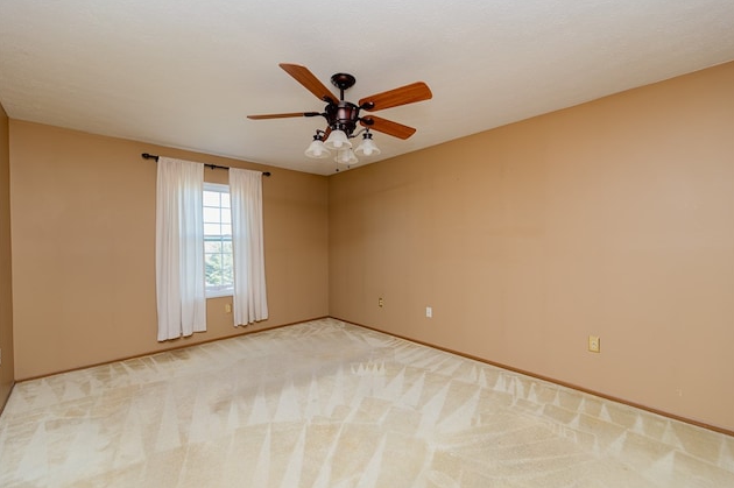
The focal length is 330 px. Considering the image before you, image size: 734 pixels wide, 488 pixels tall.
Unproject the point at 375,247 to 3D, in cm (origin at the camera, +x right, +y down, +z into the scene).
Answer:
(12, 5, 466)

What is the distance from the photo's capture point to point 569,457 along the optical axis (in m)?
1.93

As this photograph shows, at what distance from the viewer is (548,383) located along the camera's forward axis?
2905 mm

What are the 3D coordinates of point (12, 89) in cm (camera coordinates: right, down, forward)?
(-265, -116, 246)

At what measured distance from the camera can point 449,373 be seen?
10.3 ft

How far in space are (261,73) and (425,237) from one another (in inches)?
98.7

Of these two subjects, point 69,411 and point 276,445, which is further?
point 69,411

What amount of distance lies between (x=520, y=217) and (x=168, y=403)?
3453mm

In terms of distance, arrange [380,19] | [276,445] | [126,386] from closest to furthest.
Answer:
[380,19] → [276,445] → [126,386]

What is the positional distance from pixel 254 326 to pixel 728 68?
17.1ft

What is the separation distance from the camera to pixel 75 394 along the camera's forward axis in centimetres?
277

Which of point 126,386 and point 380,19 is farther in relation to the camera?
point 126,386

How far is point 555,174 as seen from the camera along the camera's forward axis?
9.61 feet

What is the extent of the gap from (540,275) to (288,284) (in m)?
3.44

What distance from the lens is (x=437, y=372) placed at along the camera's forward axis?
3177 millimetres

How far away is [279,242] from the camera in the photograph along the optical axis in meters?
4.91

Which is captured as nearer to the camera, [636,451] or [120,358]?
[636,451]

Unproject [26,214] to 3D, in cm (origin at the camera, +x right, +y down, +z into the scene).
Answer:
(-318, -27, 308)

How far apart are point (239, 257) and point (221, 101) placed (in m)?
2.26

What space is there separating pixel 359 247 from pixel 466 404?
2810 mm

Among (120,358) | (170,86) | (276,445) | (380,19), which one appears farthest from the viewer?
(120,358)

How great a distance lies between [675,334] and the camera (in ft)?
7.68

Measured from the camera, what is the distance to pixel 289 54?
2.03 meters
